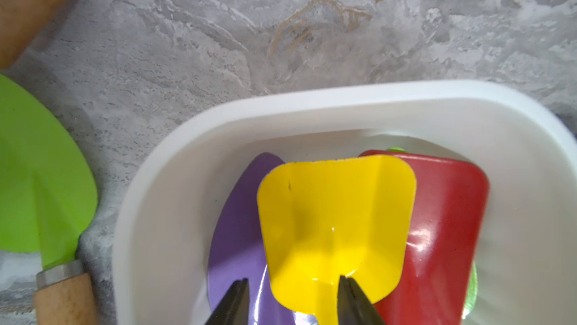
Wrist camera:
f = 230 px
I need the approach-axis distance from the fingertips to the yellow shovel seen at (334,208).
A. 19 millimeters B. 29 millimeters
B. 29 millimeters
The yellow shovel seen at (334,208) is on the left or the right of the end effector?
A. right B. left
A. right
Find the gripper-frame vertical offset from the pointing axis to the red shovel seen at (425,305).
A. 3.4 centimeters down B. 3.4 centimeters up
A. 3.4 centimeters down
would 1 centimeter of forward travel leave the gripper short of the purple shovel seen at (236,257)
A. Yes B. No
A. Yes
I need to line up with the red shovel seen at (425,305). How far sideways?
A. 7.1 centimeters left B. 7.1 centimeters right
B. 7.1 centimeters right
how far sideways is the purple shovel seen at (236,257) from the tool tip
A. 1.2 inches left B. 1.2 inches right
A. 1.2 inches left
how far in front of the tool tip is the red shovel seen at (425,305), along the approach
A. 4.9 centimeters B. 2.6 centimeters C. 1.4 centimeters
C. 1.4 centimeters
